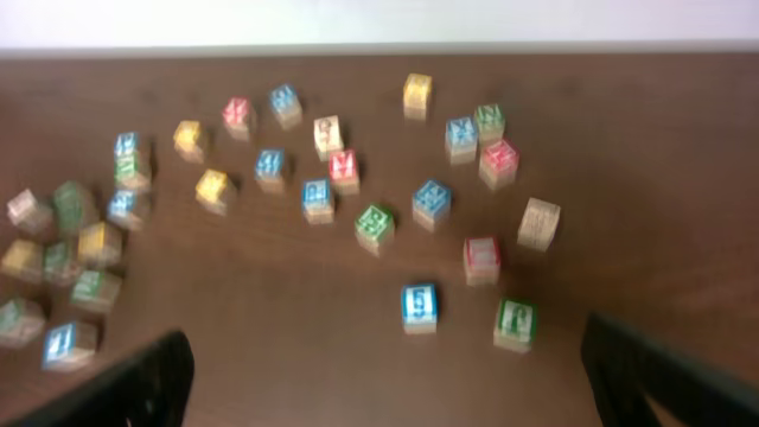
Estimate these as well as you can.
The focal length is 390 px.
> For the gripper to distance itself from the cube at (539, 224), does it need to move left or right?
Left
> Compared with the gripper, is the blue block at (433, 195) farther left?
No
